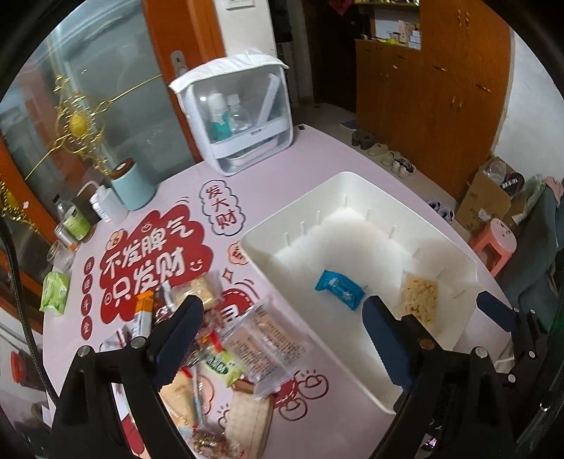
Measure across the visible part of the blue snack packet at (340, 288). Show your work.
Real size ≈ 3.4 cm
Opposite edges: (336, 297), (347, 277)
Size in pixels = √((347 - 336)² + (297 - 277)²) = 23 px
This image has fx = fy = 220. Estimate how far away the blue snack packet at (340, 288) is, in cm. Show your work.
Depth = focal length × real size / size in pixels = 220 × 3.4 / 23 = 32.5 cm
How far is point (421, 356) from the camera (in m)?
0.061
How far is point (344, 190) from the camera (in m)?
0.395
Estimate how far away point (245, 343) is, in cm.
26.1
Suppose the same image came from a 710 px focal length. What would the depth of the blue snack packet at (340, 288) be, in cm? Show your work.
Depth = focal length × real size / size in pixels = 710 × 3.4 / 23 = 105.0 cm
